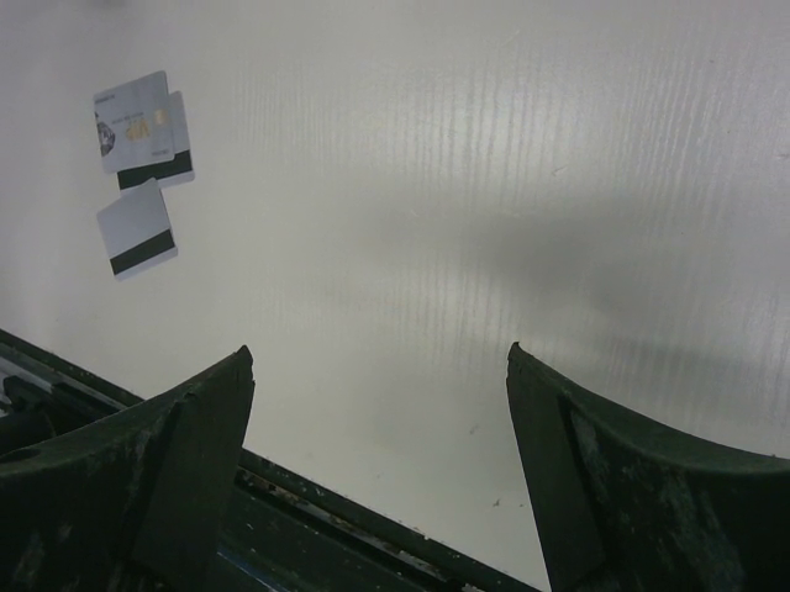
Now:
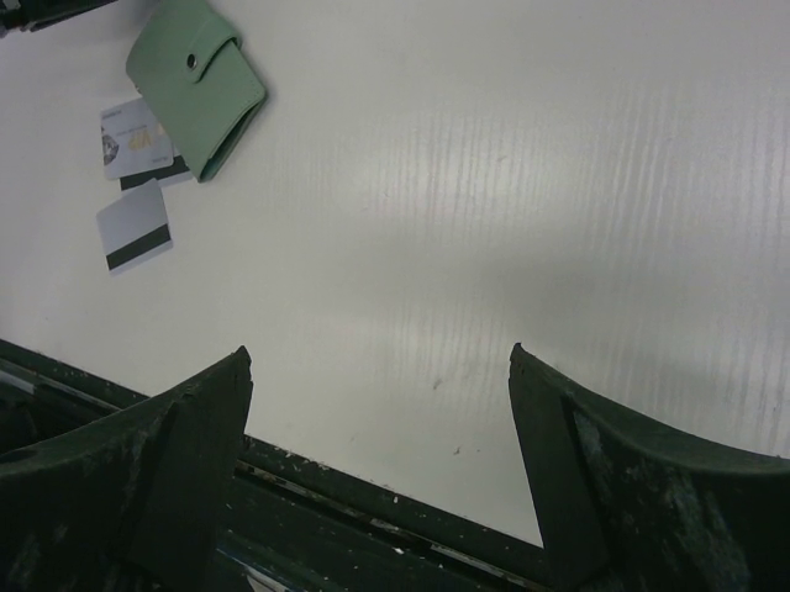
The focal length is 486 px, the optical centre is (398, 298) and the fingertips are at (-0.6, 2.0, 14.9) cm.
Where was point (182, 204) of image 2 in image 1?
[184, 206]
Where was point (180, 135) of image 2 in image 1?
[180, 125]
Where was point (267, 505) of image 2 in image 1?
[289, 530]
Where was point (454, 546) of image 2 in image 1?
[489, 590]
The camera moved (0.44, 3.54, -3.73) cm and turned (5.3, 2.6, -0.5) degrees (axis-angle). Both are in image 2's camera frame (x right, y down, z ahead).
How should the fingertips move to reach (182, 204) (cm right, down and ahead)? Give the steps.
In image 1: (184, 206)
Lens distortion: small
Corrected for the turn = (184, 206) rotated by (-5.3, -2.6, 0.5) degrees = (161, 248)
Shift in y = 248 − 204 = 44 px
Pixels from centre = 248 − 298 = -50 px
Depth = (focal length × move down − pixels from centre × move ahead) / shift = (486 × 3.54 − (-50) × (-3.73)) / 44 = (1720.44 − 186.5) / 44 = 1533.94 / 44 = 34.9 cm
Right of the camera ≈ -15.6 cm
Down from the camera ≈ -6.8 cm
Offset = (right, down, depth) − fingertips = (-15.6, -6.8, 34.9) − (-0.6, 2.0, 14.9) = (-15.0, -8.8, 20.0) cm
Between the fingers? no
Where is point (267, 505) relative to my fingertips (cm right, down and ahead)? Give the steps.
In image 1: (289, 530)
Lens distortion: small
Corrected for the turn = (289, 530) rotated by (-5.3, -2.6, 0.5) degrees = (257, 590)
Shift in y = 590 − 505 = 85 px
Pixels from centre = 590 − 298 = 292 px
Depth = (focal length × move down − pixels from centre × move ahead) / shift = (486 × 3.54 − 292 × (-3.73)) / 85 = (1720.44 − (-1089.16)) / 85 = 2809.6 / 85 = 33.1 cm
Right of the camera = (x − centre x) × depth / focal length = (267 − 398) × 33.1 / 486 = -8.9 cm
Down from the camera = (y − centre y) × depth / focal length = (505 − 298) × 33.1 / 486 = 14.1 cm
Offset = (right, down, depth) − fingertips = (-8.9, 14.1, 33.1) − (-0.6, 2.0, 14.9) = (-8.3, 12.1, 18.2) cm
Between the fingers? no
